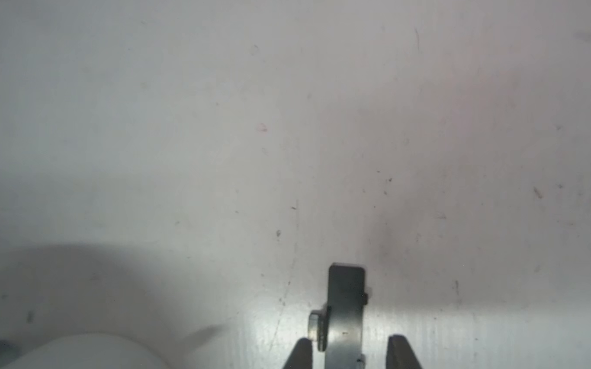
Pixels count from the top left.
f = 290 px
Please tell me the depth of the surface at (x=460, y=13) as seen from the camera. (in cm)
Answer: Around 11.4 cm.
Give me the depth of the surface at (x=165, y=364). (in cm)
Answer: About 14.7 cm.
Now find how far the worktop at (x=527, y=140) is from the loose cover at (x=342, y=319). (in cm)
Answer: That's roughly 10.7 cm.
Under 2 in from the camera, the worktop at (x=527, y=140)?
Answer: No
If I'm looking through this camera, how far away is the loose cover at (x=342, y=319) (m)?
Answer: I'd estimate 0.129 m.
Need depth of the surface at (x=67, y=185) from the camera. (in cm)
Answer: 15.4 cm from the camera.
